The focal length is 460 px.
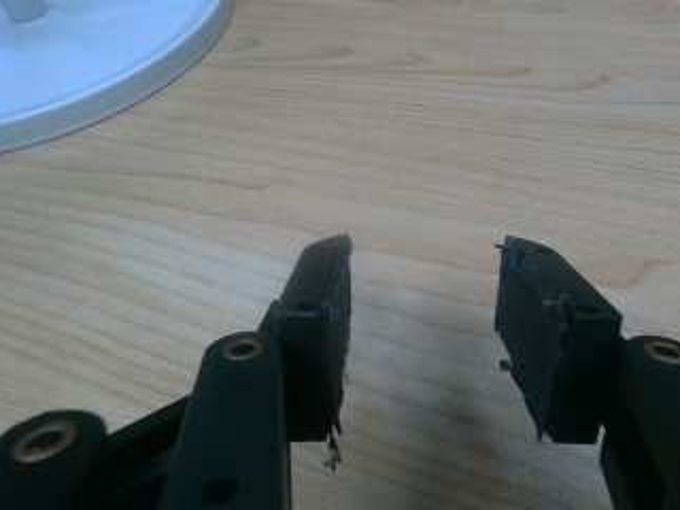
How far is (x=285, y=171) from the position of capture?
180 millimetres

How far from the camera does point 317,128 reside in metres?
0.193

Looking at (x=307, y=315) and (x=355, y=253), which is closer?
(x=307, y=315)

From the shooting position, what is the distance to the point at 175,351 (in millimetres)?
139

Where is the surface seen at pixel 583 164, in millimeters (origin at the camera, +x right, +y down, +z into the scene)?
(90, -33, 163)

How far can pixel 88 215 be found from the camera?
179 millimetres

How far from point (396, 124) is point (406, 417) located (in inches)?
4.68

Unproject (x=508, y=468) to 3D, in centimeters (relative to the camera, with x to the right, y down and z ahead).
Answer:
(4.1, 5.1, 10.8)

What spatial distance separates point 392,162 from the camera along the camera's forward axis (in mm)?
175

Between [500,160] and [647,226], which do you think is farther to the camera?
[500,160]

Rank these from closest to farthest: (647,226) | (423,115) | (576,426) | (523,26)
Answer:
(576,426) < (647,226) < (423,115) < (523,26)

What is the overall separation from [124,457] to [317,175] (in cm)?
12.7

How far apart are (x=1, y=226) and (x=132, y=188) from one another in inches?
1.89

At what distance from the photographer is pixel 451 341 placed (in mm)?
129

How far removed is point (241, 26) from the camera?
0.827ft

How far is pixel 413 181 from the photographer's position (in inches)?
6.61

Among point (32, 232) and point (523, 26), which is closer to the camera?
point (32, 232)

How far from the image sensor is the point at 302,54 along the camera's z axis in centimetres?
22.9

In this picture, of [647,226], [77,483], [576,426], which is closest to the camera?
[77,483]

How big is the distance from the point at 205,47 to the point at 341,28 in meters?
0.069

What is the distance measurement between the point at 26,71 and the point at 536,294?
253 mm

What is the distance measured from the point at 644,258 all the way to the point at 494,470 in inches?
3.25

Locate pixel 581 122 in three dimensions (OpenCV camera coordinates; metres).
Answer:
(0.097, -0.053, 0.177)
